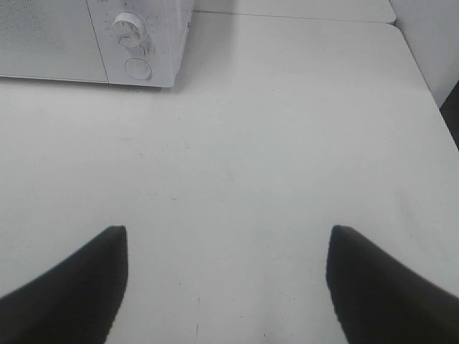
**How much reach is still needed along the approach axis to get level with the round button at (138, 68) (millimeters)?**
The fingertips would draw level with the round button at (138, 68) after a forward move of 407 mm.

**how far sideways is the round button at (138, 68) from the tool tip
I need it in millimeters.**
With respect to the gripper tips, the lateral displacement of the round button at (138, 68) is 117 mm left.

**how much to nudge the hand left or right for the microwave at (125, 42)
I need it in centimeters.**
The left-right offset of the microwave at (125, 42) with respect to the end effector is 12.1 cm left.

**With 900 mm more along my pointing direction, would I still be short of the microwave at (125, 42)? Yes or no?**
no

